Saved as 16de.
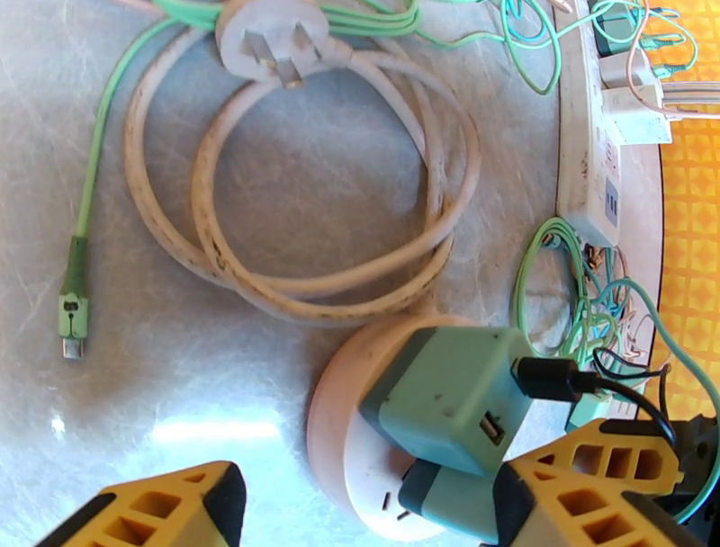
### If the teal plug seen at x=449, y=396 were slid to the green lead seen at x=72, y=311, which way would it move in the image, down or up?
Up

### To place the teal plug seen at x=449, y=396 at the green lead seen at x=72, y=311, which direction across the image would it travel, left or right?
Left

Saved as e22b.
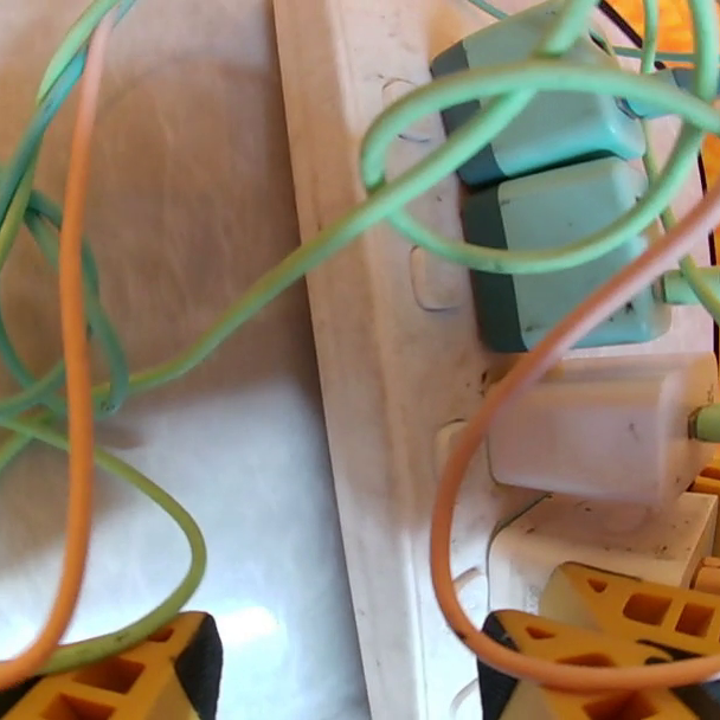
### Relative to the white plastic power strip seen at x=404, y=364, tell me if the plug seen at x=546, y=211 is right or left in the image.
Right

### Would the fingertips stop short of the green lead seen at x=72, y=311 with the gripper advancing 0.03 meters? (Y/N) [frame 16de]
N

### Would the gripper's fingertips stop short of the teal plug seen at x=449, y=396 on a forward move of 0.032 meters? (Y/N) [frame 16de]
N

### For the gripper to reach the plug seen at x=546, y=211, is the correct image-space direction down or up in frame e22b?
Up

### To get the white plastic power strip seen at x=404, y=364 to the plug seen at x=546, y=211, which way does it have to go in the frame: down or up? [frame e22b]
Up

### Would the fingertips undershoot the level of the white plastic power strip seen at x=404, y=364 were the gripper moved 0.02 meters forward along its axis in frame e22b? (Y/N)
Y

